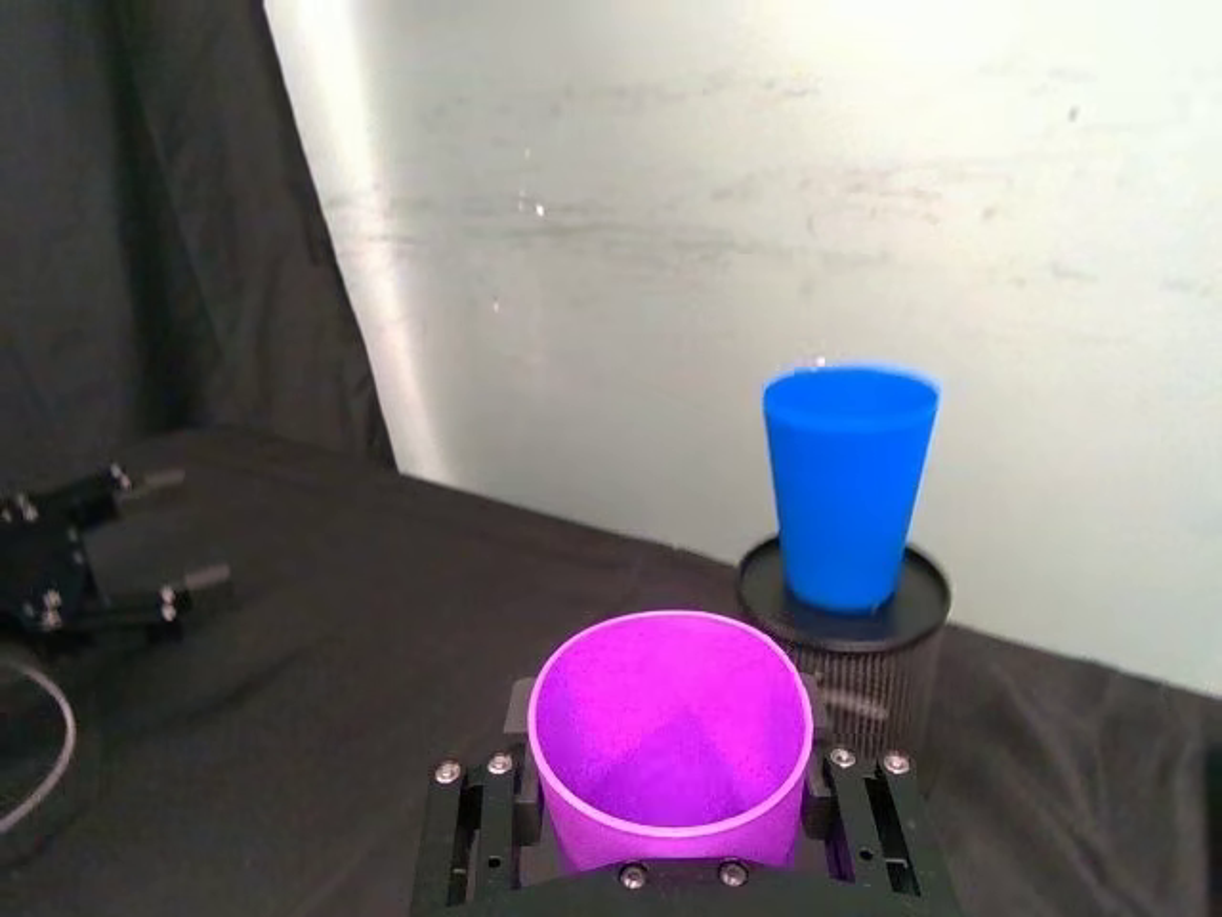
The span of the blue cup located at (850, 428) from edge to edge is 5 centimetres.
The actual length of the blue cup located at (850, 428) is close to 10 centimetres.
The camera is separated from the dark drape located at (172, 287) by 81 centimetres.
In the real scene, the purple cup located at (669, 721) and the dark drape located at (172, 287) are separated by 85 centimetres, point to point.
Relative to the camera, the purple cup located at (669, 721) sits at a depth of 16 centimetres.
